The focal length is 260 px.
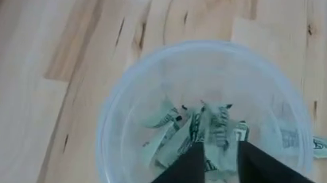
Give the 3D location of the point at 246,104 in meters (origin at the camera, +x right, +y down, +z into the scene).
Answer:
(0.067, 0.010, 0.201)

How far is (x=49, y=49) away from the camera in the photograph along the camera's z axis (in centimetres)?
24.2

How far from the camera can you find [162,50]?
14.1 centimetres

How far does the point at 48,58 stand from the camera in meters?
0.239

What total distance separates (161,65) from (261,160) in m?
0.081

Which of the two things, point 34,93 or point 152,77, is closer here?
point 152,77

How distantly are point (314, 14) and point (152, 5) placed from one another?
0.154 meters

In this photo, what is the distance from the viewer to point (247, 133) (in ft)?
0.645

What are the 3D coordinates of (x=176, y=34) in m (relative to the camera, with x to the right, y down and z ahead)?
(0.012, -0.051, 0.236)

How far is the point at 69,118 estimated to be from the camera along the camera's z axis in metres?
0.218

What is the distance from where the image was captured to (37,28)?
25.0 cm

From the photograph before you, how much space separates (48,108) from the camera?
223 mm

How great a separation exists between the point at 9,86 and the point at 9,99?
0.039 feet

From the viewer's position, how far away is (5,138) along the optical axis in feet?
0.714

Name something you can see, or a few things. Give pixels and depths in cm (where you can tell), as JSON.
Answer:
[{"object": "bench", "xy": [181, 11], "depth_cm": 24.4}, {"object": "clear bin", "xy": [116, 122]}]

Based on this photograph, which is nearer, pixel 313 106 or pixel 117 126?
pixel 117 126

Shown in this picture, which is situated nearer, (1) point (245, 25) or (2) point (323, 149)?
(2) point (323, 149)

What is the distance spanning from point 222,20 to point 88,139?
6.15 inches
